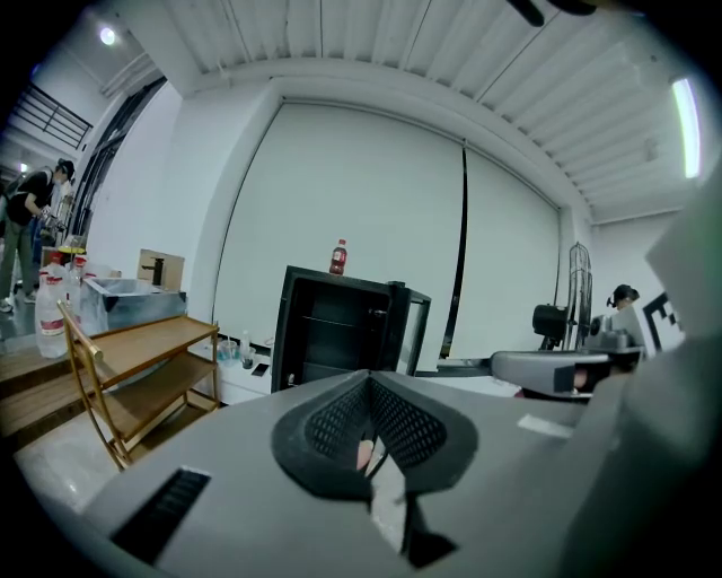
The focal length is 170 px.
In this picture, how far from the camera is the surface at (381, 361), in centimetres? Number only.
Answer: 52.3
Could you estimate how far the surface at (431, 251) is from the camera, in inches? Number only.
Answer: 46.2
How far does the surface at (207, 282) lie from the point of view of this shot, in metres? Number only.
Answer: 0.906
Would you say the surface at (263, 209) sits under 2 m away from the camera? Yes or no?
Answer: yes
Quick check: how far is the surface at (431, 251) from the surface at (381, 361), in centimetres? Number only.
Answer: 93.5
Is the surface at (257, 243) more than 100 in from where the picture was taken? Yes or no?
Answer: no
